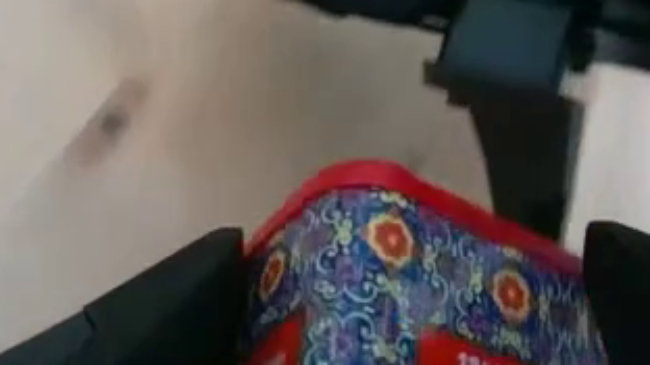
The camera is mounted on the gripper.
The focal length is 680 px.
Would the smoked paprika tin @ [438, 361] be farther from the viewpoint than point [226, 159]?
no
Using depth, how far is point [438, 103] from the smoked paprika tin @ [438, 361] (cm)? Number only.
12.9
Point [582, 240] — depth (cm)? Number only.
22.2
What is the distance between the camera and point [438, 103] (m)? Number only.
0.211
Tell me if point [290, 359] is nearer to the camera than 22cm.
yes
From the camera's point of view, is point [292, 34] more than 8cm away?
yes
